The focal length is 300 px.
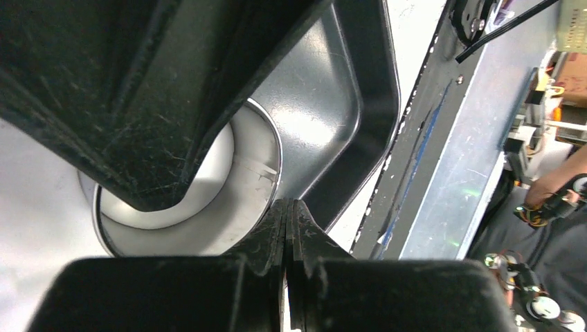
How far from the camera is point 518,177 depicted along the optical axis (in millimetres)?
855

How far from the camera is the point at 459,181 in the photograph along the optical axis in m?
0.457

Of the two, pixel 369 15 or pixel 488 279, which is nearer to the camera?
pixel 488 279

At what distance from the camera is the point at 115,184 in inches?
2.77

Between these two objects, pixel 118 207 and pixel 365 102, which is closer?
pixel 118 207

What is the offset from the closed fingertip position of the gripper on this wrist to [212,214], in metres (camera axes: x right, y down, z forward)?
(-0.039, 0.004, 0.001)

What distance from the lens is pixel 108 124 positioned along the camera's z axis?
5.9 cm

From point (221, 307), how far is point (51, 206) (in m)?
0.103

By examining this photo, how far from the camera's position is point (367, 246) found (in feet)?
0.989

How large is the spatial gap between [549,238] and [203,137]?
42.40 inches

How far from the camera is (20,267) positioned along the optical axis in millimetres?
101

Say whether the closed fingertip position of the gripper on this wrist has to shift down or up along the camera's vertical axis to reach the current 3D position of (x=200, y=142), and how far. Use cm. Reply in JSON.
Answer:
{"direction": "up", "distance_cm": 2.6}

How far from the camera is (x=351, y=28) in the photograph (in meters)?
0.177

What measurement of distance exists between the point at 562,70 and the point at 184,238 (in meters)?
4.178

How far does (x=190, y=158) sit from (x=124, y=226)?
0.070 m

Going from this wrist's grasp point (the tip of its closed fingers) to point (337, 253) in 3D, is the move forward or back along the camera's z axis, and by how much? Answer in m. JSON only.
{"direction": "back", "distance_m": 0.068}

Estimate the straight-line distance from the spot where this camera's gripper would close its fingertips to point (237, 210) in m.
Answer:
0.027

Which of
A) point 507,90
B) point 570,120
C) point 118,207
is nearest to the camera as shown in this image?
point 118,207

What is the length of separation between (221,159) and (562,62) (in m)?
4.170

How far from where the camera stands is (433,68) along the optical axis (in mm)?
281

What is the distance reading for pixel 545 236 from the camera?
835 mm

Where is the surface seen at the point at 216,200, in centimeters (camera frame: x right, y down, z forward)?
(-4.0, 1.6, 15.2)

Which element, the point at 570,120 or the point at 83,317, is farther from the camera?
the point at 570,120

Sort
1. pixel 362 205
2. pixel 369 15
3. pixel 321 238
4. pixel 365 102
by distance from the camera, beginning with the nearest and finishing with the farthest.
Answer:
pixel 321 238 < pixel 369 15 < pixel 365 102 < pixel 362 205

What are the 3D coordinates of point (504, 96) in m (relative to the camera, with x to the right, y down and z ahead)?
(0.352, -0.122, 0.493)

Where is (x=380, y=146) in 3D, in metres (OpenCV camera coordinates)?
(0.063, -0.017, 0.219)
